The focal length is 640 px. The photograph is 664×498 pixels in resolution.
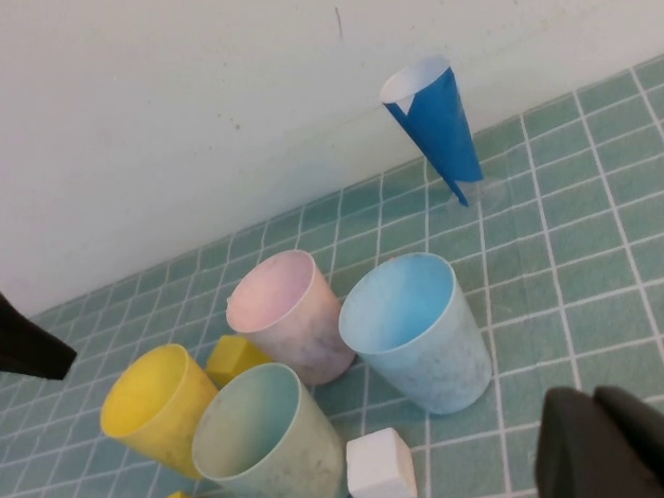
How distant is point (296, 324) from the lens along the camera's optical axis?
0.453 m

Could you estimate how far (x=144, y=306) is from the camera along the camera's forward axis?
0.730 metres

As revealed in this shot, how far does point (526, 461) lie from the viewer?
1.163ft

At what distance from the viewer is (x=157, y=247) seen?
79.1cm

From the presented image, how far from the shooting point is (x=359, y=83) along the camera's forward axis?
0.599m

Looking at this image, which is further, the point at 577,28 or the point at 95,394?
the point at 95,394

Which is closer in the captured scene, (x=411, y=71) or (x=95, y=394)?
(x=411, y=71)

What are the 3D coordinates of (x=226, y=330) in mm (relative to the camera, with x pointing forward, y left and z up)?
(614, 102, -78)

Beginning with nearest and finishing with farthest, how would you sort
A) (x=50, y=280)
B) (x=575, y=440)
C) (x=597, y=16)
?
(x=575, y=440), (x=597, y=16), (x=50, y=280)

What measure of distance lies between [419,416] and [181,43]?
402 millimetres

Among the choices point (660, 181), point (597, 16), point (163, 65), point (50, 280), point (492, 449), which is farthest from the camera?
point (50, 280)

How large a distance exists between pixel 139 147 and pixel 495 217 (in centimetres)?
39.1

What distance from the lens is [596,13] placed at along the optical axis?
525mm

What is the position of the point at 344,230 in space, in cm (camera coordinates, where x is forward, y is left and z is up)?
(60.9, -1.2, 1.8)

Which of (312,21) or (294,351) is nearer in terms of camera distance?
(294,351)

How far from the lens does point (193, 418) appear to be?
0.437m

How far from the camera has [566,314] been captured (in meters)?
0.406

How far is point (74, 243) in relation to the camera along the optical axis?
2.651 feet

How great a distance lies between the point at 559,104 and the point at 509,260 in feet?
0.590

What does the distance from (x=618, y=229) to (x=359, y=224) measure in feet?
0.781

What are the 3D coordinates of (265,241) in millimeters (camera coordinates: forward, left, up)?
(680, 71, 8)

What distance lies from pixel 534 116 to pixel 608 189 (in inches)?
5.17

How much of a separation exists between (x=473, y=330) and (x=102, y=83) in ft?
1.498
